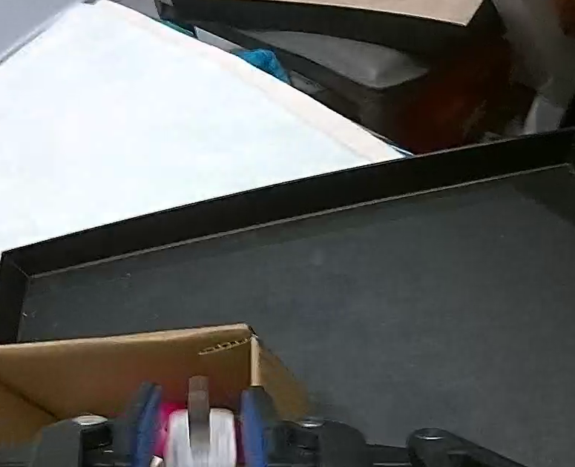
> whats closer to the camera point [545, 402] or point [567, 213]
point [545, 402]
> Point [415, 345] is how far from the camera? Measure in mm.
287
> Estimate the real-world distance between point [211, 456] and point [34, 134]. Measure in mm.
442
